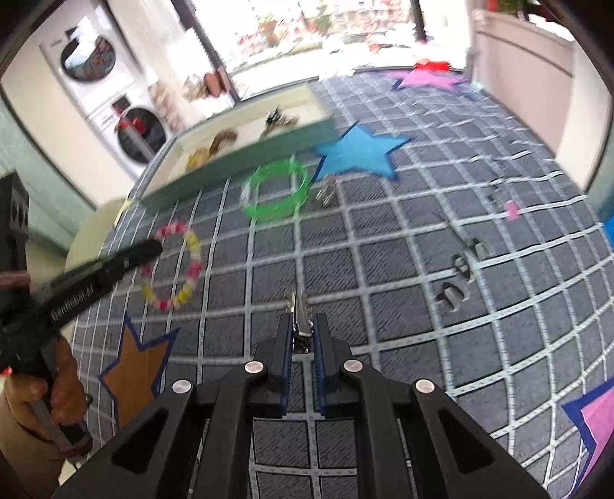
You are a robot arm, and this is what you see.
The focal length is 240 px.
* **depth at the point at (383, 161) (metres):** 0.22
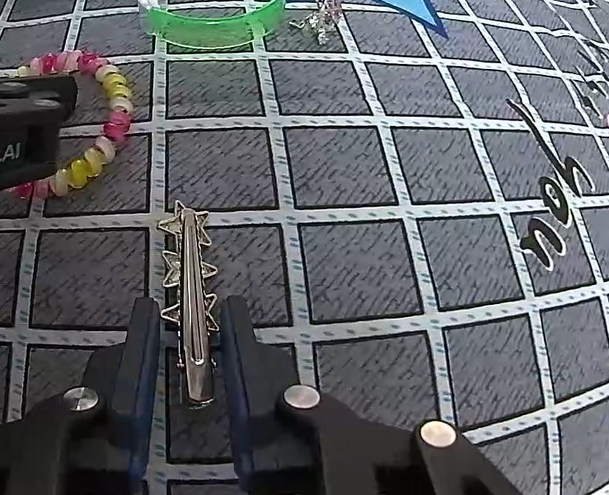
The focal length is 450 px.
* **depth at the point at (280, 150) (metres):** 0.16
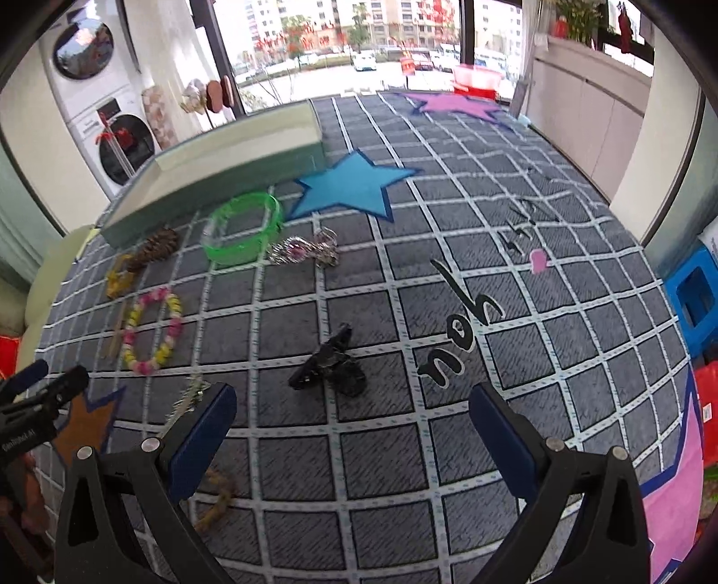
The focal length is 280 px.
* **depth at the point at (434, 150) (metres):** 0.26
